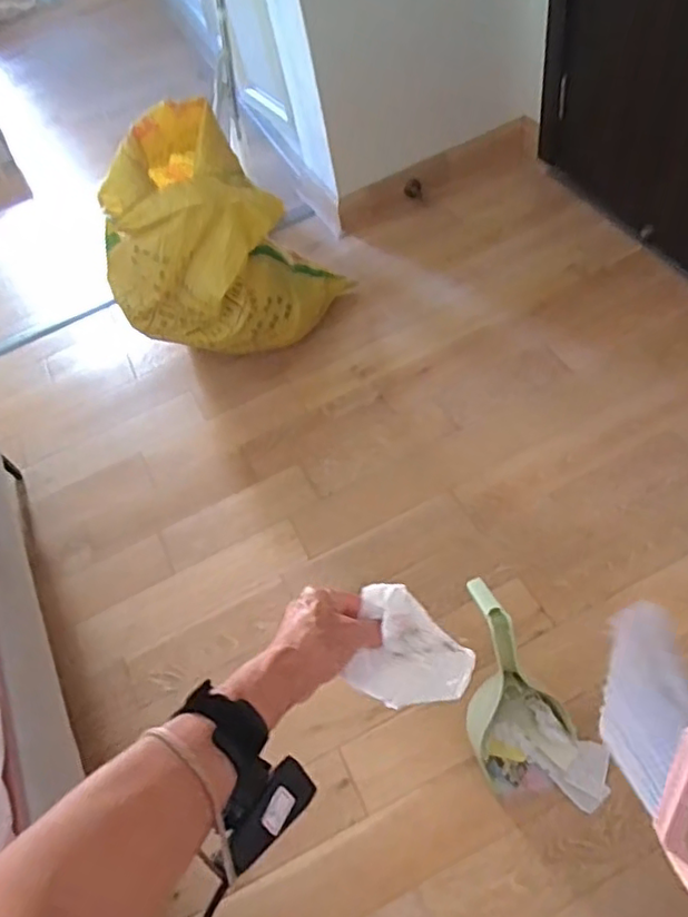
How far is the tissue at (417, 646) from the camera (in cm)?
53.8
